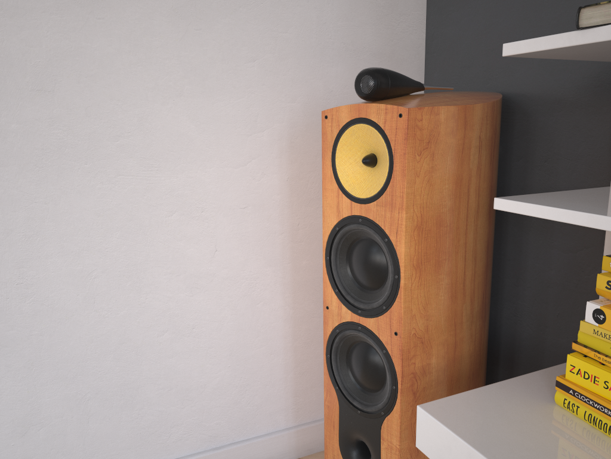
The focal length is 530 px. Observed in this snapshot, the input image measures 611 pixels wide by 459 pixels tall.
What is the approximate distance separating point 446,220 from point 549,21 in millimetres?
506

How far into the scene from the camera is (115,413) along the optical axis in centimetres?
133

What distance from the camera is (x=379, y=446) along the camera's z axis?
115cm

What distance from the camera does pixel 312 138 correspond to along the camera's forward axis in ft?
4.69

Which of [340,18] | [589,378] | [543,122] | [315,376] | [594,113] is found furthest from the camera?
[315,376]

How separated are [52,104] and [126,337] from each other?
0.57 meters

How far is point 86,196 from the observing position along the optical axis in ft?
3.99

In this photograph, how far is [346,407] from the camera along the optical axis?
1.22 metres

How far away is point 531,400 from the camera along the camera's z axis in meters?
0.93

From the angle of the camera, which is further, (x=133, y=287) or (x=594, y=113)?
(x=133, y=287)

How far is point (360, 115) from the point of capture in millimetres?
1056

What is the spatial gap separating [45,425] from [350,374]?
2.43ft

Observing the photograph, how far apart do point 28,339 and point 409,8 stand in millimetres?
1301

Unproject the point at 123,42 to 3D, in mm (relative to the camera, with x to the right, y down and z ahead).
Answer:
(-411, -422, 1193)

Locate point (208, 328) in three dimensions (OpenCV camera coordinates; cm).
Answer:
(-26, 26, 140)

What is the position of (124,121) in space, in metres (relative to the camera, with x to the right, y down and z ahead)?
(-0.42, -0.25, 1.22)

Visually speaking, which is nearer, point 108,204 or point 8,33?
point 8,33

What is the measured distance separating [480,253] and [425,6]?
2.53 ft

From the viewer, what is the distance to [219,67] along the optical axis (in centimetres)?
129

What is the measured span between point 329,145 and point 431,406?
0.56 m

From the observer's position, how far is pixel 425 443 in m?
0.90

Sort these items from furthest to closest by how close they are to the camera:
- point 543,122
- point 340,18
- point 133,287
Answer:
point 340,18 > point 133,287 > point 543,122

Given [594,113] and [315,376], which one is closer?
[594,113]
